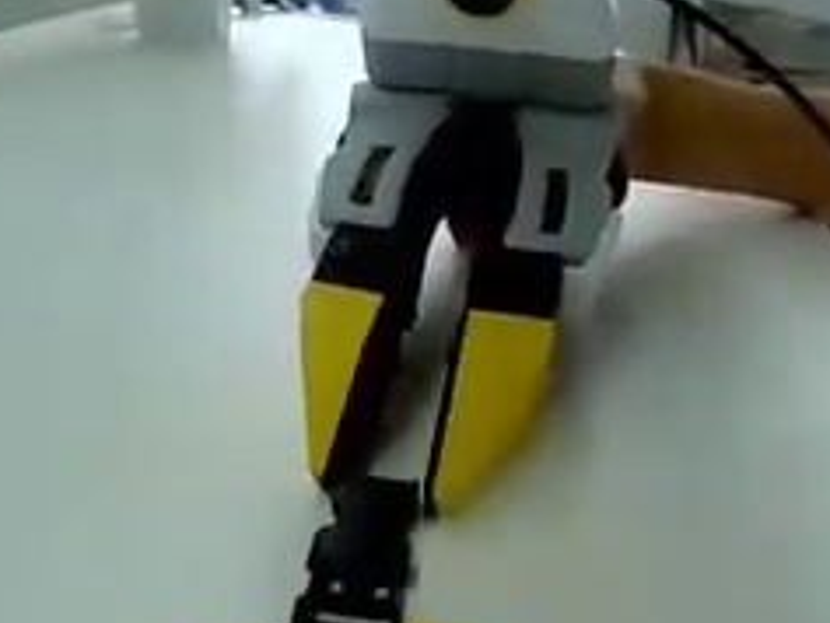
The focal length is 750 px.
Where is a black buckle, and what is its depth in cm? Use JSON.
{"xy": [348, 610], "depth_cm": 12.5}
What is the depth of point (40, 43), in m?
0.98
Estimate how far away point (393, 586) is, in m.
0.13
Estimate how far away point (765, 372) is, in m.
0.20
